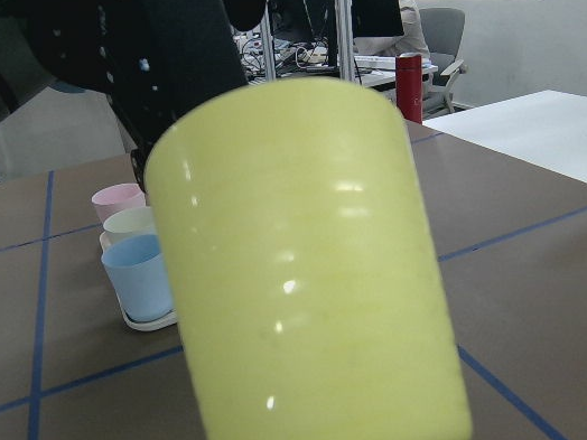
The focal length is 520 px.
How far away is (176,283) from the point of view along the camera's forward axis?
5.21 inches

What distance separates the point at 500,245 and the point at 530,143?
0.682 metres

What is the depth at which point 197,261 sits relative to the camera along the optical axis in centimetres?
12.4

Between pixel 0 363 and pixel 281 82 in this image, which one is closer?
pixel 281 82

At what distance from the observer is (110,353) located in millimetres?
563

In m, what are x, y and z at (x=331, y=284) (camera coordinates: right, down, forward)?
(0.008, 0.014, 0.114)

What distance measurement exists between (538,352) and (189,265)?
1.513ft

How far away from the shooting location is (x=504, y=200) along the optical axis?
2.560 feet

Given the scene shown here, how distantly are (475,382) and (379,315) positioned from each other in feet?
1.321

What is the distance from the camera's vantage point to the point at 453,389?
12.0 cm

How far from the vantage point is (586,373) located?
1.521ft

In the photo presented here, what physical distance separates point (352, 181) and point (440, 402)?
53 millimetres

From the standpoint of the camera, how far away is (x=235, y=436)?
0.116 meters

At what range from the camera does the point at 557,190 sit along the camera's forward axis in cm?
78.9

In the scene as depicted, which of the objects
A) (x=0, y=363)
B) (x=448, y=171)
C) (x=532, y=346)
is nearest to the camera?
(x=532, y=346)

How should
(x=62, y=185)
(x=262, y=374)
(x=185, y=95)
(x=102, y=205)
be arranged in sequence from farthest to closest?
1. (x=62, y=185)
2. (x=102, y=205)
3. (x=185, y=95)
4. (x=262, y=374)

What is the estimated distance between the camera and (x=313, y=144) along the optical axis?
0.401 ft

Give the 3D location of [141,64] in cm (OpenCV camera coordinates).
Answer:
(-5.6, -5.7, 18.9)

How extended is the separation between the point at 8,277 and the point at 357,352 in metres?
0.772

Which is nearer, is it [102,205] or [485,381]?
[485,381]

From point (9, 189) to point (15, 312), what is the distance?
545 millimetres

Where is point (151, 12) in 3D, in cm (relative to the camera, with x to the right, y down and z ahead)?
(-4.9, -7.2, 17.7)
